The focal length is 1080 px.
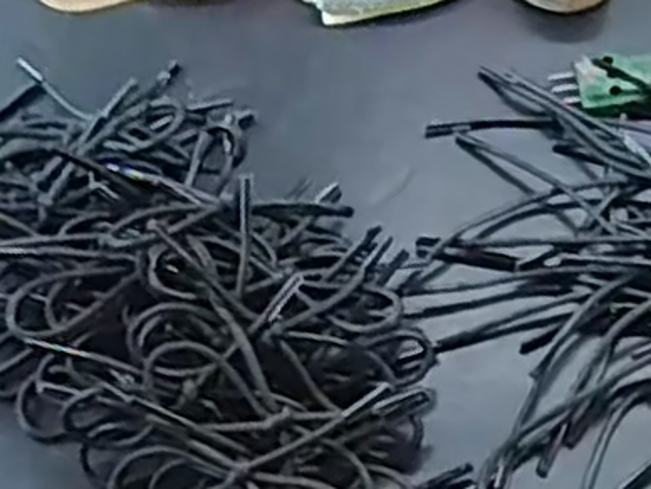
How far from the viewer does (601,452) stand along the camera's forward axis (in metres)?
0.307

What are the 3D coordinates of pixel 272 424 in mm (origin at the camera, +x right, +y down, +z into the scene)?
(-14, 48, 292)

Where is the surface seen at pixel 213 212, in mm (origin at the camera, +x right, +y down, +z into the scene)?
(-31, -9, 318)

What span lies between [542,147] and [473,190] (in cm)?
3.0

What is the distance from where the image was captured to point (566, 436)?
309 millimetres

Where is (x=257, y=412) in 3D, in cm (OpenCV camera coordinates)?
(-1.8, 4.6, 29.5)

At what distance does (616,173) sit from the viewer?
14.07 inches

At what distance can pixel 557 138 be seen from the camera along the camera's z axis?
1.224 feet

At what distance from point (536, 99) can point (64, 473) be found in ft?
0.640

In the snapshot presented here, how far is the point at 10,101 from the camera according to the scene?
400mm

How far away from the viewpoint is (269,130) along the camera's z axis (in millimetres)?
385

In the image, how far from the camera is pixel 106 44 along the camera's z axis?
16.40 inches

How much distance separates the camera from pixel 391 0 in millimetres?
408

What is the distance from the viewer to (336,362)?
310 mm
